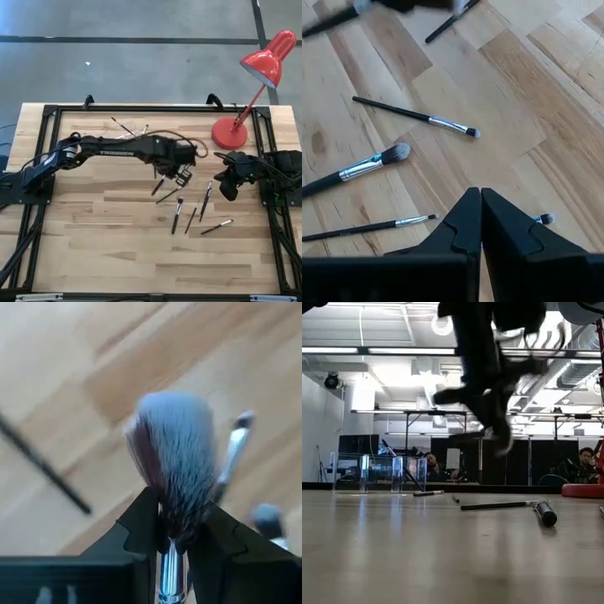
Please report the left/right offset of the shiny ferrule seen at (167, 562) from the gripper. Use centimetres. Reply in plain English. Measured left/right from the fingertips, the shiny ferrule seen at (167, 562) sits 0.4 cm to the left.
